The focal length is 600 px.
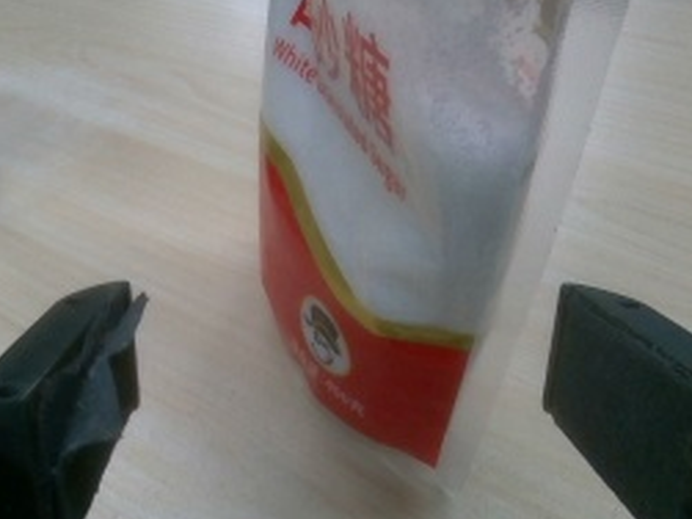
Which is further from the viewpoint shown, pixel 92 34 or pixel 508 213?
pixel 92 34

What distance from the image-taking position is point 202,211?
248 millimetres

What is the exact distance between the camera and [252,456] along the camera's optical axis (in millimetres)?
167

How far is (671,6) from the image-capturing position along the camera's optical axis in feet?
1.47

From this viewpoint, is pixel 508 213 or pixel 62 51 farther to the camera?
pixel 62 51

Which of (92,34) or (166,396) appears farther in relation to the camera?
(92,34)

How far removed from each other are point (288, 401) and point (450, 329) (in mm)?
77

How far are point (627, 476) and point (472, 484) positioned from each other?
8.8cm

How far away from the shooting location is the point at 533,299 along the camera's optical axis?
22.3 centimetres

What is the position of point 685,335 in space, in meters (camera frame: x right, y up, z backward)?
(0.045, -0.010, -0.085)

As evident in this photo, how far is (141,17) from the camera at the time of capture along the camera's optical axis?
398 millimetres

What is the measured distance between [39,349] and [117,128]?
0.25 meters

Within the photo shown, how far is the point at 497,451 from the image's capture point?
0.18 meters

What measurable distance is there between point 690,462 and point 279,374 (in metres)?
0.13

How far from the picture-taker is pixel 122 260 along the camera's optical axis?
0.732 ft

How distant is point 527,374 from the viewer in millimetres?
199

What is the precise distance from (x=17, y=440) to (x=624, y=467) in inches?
3.10

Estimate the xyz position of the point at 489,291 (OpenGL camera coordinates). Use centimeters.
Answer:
(2.7, -0.6, -11.7)

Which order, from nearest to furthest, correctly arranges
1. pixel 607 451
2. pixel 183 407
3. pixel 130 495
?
1. pixel 607 451
2. pixel 130 495
3. pixel 183 407

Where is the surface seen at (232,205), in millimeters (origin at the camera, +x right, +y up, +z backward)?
(-48, 23, -251)

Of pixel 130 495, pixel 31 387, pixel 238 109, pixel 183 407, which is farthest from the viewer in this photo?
pixel 238 109

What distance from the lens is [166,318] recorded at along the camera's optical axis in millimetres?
203

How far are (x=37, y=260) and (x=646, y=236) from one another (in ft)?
0.80
